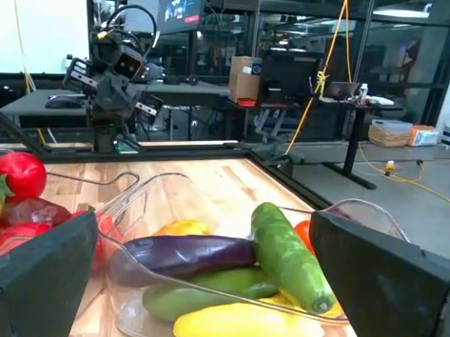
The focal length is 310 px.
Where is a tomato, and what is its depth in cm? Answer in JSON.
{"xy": [16, 176], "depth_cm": 38.0}
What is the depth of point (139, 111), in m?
0.606
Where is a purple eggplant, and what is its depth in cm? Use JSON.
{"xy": [177, 256], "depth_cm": 27.5}
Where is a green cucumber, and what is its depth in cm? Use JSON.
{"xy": [286, 261], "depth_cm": 22.7}
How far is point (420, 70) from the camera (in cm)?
406.7
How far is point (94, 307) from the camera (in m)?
0.314
